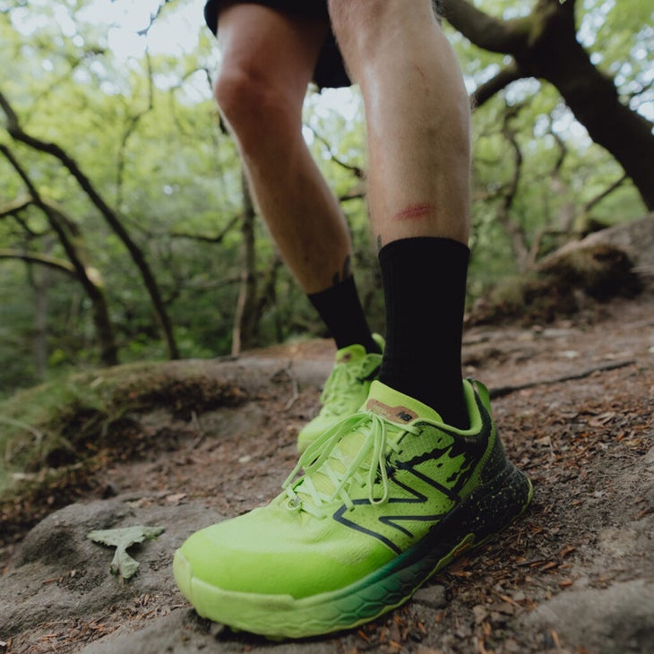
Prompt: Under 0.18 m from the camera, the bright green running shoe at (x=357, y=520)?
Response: No

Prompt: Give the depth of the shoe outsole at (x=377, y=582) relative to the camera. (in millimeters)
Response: Roughly 380 mm

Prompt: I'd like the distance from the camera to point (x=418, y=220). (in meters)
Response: Roughly 0.440 m

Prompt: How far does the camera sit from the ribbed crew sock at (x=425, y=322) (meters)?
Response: Roughly 0.449 m

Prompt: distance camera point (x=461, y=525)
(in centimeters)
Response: Roughly 42.2 cm

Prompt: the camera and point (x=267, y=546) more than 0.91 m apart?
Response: No

